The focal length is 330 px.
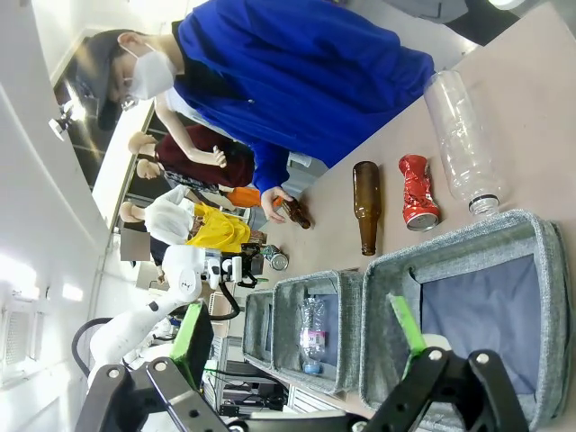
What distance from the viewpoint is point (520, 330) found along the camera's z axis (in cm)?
29.8

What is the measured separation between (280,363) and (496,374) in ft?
2.428

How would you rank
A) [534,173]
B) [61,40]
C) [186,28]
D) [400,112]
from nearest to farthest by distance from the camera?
1. [534,173]
2. [186,28]
3. [400,112]
4. [61,40]

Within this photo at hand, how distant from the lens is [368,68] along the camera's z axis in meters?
0.631

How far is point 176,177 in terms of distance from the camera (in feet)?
7.400

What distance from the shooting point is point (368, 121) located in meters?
0.718

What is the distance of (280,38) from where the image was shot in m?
0.585

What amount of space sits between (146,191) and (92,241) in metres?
1.634

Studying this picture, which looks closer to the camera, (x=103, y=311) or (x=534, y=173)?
(x=534, y=173)

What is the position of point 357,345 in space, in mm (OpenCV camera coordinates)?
(118, 210, 527)

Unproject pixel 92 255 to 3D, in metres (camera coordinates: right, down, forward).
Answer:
(-2.907, 0.481, 4.218)

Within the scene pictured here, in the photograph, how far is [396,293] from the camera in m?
0.501

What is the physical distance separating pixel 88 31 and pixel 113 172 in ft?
9.099

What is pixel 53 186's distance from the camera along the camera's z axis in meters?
2.636

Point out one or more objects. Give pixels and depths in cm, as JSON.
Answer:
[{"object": "Can basket", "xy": [468, 247], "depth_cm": 38.3}, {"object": "red can", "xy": [416, 191], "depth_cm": 49.9}]

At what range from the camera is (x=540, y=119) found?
0.322 metres

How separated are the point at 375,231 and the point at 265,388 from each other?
2.228 metres

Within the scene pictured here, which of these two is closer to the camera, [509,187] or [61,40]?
[509,187]
